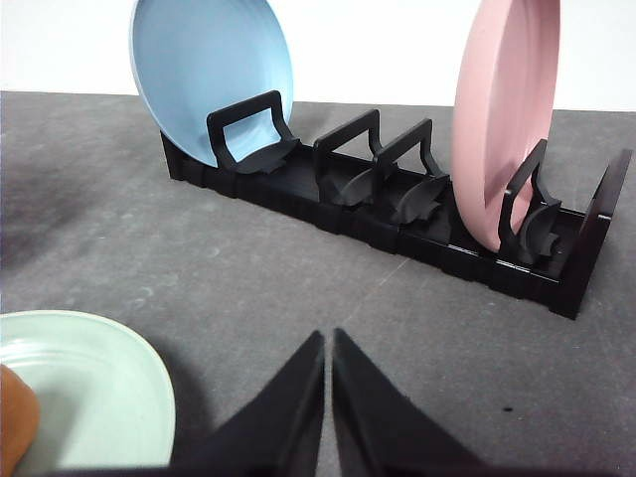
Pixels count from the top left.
Relative to the camera, the point at (546,289) sits at a depth of 12.1 inches.
Relative to the camera, the point at (553,252) sits at a depth of 13.7 inches.
Relative to the camera, the point at (446,460) sits at a depth of 2.7 inches.
Relative to the camera, the point at (594,281) sits at a depth of 13.1 inches.
